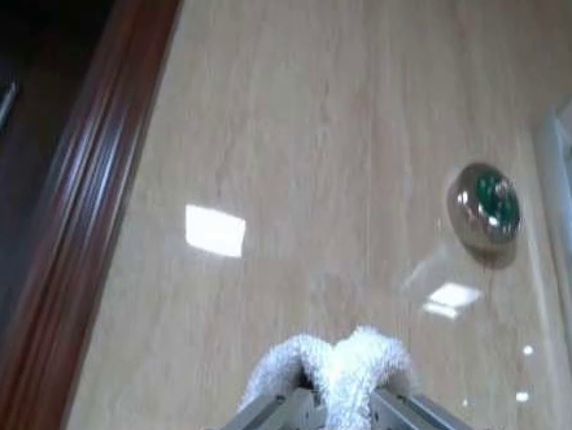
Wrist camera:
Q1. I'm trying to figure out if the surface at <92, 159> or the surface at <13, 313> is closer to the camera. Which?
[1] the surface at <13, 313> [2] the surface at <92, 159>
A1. [1]

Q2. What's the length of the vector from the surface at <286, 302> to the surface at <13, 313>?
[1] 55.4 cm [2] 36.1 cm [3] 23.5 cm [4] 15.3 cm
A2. [3]

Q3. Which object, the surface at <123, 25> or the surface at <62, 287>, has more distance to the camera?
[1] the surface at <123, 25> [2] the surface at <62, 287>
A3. [1]

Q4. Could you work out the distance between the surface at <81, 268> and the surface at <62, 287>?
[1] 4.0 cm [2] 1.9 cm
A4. [2]

